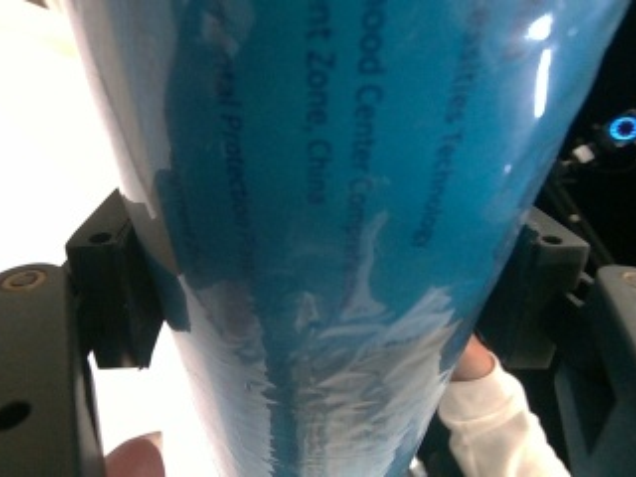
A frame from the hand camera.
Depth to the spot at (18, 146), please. ~31.7 cm
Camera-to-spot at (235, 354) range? ~7.5 cm
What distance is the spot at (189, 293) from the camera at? ~6.9 cm
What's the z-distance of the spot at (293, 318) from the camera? ~6.6 cm
